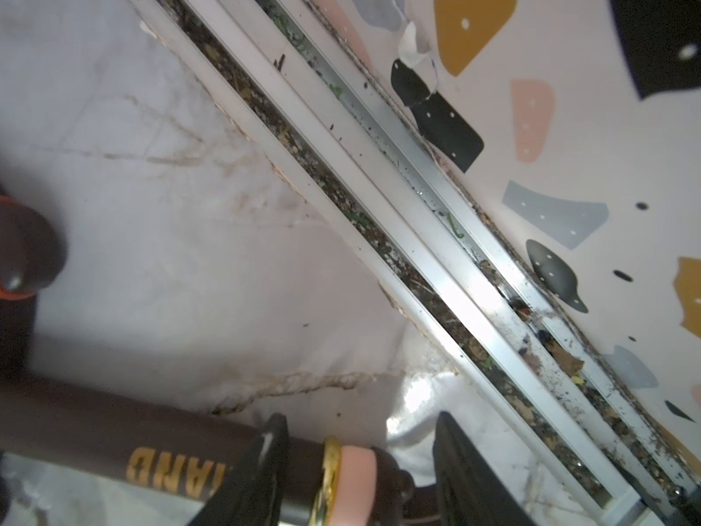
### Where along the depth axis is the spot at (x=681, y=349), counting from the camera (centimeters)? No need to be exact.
12 cm.

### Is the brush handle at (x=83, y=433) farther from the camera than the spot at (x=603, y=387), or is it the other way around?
The spot at (x=603, y=387).

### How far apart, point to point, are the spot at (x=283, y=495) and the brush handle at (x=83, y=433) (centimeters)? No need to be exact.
6 cm.

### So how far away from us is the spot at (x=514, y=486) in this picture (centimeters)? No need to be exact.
12 cm.

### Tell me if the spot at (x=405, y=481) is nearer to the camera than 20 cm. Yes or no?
Yes.

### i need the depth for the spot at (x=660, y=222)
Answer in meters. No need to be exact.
0.09 m.

